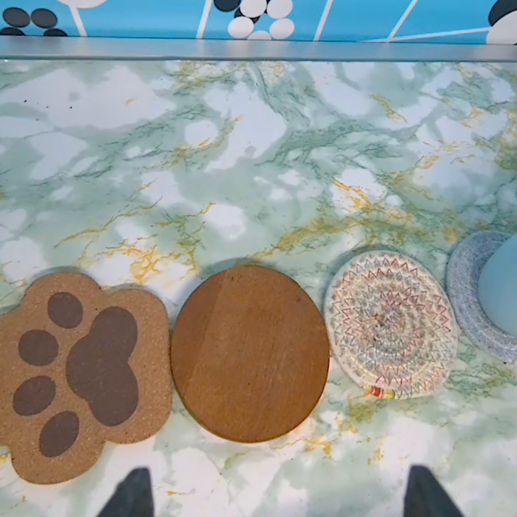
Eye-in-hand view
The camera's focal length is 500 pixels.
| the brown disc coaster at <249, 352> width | 0.11 metres |
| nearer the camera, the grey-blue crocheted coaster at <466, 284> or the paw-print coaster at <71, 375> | the paw-print coaster |
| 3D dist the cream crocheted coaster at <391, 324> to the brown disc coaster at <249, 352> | 0.11 metres |
